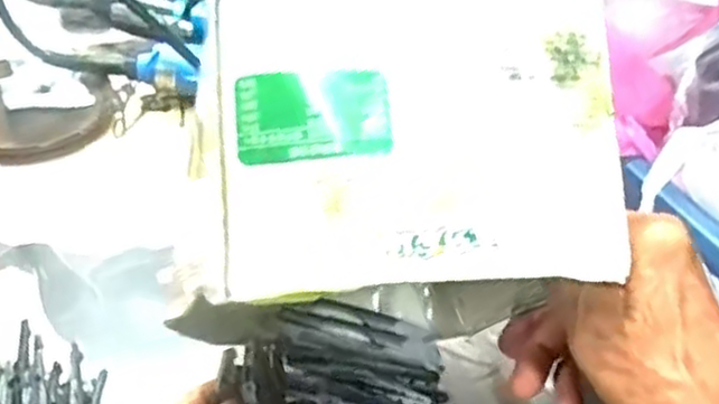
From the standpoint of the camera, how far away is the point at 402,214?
0.771ft

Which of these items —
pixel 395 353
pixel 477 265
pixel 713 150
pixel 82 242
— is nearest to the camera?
pixel 477 265

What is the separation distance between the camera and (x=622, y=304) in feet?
0.909

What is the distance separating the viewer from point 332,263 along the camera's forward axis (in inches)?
9.17

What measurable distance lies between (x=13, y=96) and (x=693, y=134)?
0.465 meters

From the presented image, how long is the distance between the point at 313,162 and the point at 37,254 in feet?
1.053

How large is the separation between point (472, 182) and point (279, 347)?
17.9 centimetres

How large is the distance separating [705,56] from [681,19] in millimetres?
31

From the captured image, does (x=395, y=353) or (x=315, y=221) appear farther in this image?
(x=395, y=353)

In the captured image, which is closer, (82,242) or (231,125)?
(231,125)

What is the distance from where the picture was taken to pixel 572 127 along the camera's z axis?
0.260 meters

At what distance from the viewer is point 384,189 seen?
9.33 inches

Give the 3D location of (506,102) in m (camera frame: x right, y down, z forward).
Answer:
(0.045, -0.030, 0.257)

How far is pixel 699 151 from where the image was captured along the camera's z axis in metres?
0.472

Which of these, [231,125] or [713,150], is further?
[713,150]

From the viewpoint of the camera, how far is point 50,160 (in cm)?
56.3

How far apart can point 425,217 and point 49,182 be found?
1.265 ft

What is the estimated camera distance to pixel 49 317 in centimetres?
46.7

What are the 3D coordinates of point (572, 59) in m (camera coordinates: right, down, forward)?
(0.067, -0.045, 0.264)

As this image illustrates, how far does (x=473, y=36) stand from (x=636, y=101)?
0.295 m

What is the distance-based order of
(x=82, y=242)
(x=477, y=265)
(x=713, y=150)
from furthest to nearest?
1. (x=82, y=242)
2. (x=713, y=150)
3. (x=477, y=265)

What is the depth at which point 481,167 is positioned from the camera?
0.246 meters

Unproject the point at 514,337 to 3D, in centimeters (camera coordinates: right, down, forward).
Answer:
(6.4, 5.6, 34.2)
